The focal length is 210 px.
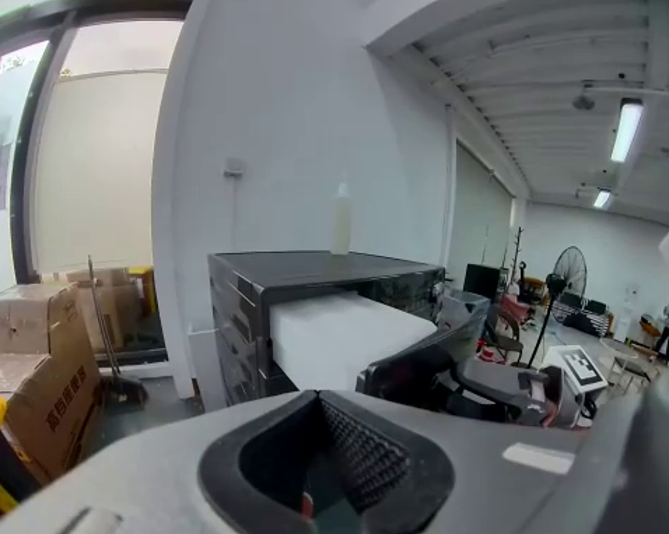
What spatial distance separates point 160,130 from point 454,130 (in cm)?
240.6

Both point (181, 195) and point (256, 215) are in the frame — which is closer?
point (181, 195)

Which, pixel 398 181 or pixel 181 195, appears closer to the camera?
pixel 181 195

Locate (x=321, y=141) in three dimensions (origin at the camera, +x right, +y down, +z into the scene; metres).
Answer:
(-0.069, -0.723, 1.142)

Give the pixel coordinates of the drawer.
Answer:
(339, 333)

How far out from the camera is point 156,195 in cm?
73.9

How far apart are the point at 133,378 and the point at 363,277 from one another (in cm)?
151.9

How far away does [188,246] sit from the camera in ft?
2.827

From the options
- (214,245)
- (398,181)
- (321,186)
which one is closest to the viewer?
(214,245)

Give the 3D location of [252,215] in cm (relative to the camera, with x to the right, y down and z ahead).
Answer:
(-40.4, -26.2, 100.6)

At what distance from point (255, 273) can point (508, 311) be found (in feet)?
11.293

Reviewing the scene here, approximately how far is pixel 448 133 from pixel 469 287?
163.9 centimetres

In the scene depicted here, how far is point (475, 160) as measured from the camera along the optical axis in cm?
250.0

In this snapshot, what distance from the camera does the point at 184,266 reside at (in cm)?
86.0

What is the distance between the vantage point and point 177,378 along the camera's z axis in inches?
33.90

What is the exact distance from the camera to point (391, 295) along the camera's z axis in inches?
16.13

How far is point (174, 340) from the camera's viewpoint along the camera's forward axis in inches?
33.37

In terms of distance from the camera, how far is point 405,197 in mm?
1577
